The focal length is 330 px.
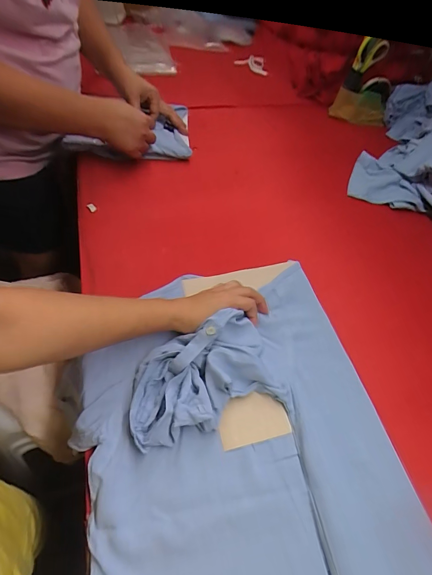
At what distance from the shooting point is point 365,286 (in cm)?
59.0

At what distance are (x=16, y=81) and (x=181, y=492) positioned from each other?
64.8 centimetres

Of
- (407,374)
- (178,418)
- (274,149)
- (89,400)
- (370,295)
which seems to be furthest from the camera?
(274,149)

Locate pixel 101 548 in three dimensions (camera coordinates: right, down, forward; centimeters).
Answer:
(-11.0, 25.1, 31.7)

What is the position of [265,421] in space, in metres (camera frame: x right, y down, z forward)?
(0.061, 0.166, 0.407)

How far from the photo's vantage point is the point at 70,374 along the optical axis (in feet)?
1.666

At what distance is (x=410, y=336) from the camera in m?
0.540

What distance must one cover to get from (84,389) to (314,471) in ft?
0.960

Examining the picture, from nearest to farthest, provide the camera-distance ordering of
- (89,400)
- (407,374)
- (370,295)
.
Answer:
(89,400)
(407,374)
(370,295)

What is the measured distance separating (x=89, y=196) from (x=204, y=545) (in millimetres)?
542

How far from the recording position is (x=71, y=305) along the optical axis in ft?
1.143

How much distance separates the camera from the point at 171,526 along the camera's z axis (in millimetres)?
341

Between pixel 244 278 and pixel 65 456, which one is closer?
pixel 244 278

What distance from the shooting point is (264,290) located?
520 mm

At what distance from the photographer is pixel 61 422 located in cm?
58.0

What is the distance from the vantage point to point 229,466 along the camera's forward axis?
378mm

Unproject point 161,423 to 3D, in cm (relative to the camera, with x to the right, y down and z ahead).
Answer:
(-6.2, 15.5, 37.4)

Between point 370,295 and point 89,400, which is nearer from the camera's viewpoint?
point 89,400

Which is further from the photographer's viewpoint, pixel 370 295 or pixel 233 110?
pixel 233 110

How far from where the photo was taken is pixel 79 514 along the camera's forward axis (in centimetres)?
96.4

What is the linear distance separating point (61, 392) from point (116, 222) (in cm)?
30.8

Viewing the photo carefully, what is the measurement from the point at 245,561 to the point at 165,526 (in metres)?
0.085

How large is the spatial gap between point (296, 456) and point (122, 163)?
0.620 metres
